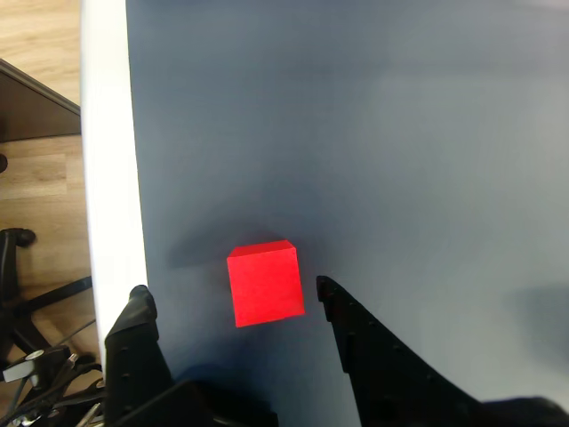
The camera is separated from point (516, 362) by 188 millimetres.
Point (516, 362) lies at a distance from point (495, 34) of about 288 millimetres.
In this image, the depth of point (430, 149) is roughly 182 millimetres.
The range from the camera to point (495, 34) is 182 millimetres.
